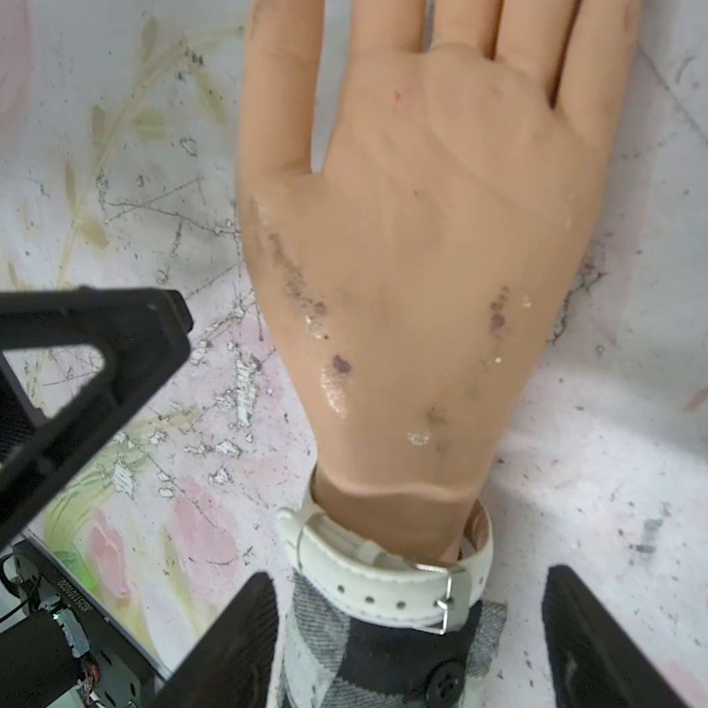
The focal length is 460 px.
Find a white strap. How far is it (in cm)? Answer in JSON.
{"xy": [395, 592], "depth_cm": 11.0}
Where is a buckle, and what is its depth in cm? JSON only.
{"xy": [454, 601], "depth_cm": 11.4}
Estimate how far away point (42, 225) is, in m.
0.277
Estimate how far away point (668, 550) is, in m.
0.125
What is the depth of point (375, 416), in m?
0.108
